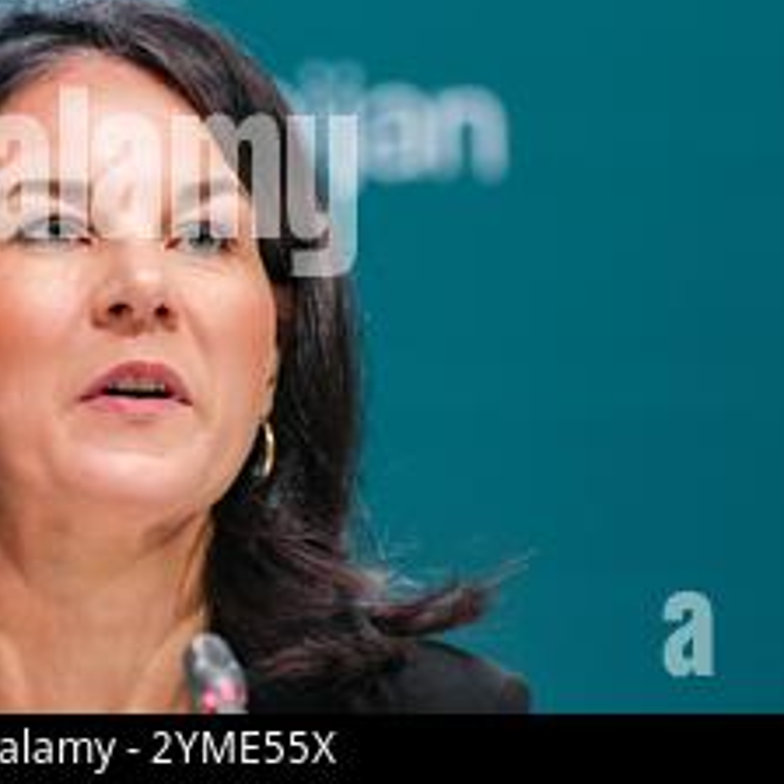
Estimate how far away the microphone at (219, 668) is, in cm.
231.9
